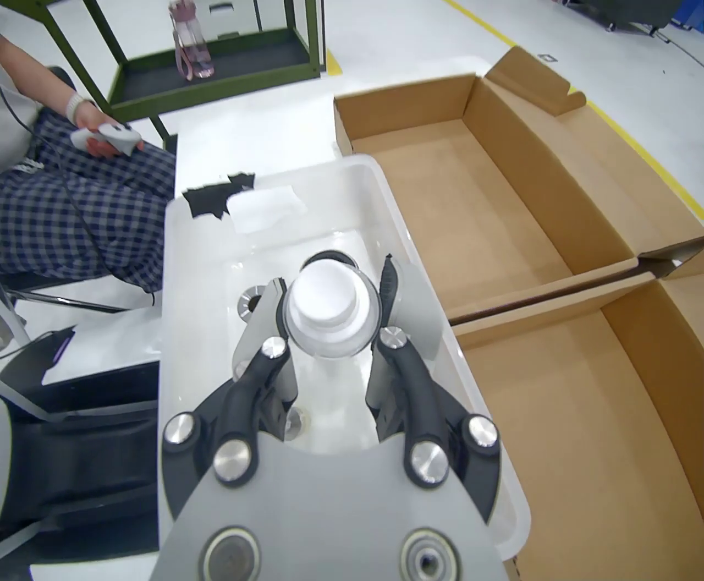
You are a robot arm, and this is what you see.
Q1. Estimate how far from the lens the point at <278, 502> is.
A1. 0.051 m.

Q2. For the log: distance between the point at <152, 24> and the cardboard box at <473, 188>?
A2. 3.223 m.

Q3. What's the depth of the cardboard box at <473, 188> in this frame?
A3. 0.343 m.

Q4. how about the point at <363, 215>, is it farther than 0.1 m from the camera
A4. Yes.

Q5. The point at <152, 14> is how far from the camera?
A5. 2.157 m.

Q6. Order the point at <510, 549> and the point at <126, 138> by distance to the camera: which is closest?
A6. The point at <510, 549>.

Q7. Which object lies further away from the lens, the point at <341, 103> or the point at <152, 24>?
A7. The point at <152, 24>.

Q8. What is the distance between the point at <152, 14> and the point at <510, 549>, measured point to point?
A8. 3.756 m.

